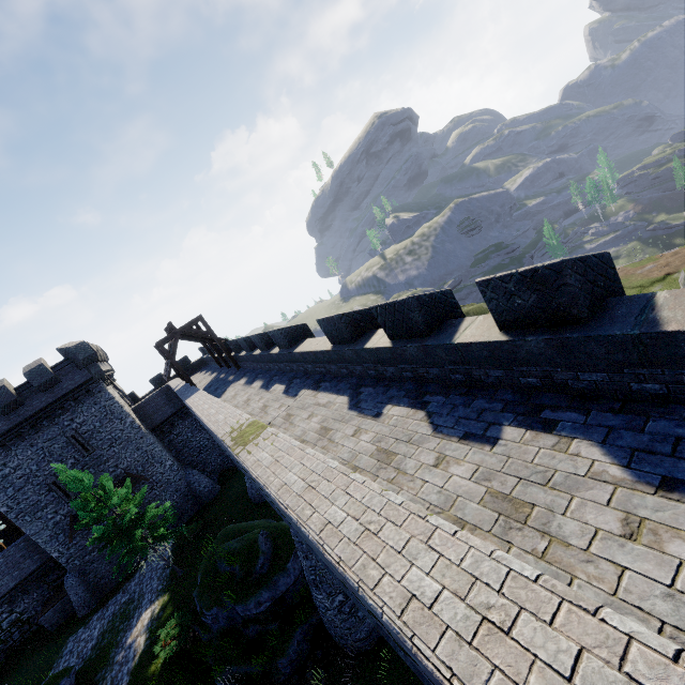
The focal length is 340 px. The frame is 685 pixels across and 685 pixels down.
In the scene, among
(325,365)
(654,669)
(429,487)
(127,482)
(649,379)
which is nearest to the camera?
(654,669)

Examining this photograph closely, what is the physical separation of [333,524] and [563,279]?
4.24 meters

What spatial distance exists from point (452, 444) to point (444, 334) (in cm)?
223

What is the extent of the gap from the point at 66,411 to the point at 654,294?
3372 cm

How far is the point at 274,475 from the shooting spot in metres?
5.85

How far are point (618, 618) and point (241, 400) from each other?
49.2ft

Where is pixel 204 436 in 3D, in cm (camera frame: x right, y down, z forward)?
(-1358, 925, 3381)

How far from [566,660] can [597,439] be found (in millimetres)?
3014

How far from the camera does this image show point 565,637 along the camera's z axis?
2113 mm

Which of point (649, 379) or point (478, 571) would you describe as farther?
point (649, 379)

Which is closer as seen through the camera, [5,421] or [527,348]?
[527,348]

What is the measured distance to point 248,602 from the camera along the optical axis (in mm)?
14266

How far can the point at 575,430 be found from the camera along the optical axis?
4562 mm

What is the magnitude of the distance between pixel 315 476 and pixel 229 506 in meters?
26.4

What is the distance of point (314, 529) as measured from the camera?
4.18 meters

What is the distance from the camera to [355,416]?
27.2ft

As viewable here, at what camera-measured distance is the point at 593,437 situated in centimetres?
434

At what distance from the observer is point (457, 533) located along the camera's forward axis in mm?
3096

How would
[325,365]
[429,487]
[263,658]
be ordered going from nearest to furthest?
[429,487], [325,365], [263,658]

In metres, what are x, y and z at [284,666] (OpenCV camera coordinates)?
(-2.27, 12.58, 13.31)

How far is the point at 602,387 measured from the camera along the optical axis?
185 inches

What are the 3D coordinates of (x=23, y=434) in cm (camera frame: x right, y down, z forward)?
(-2333, 668, 2502)

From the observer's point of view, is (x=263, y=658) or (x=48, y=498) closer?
(x=263, y=658)
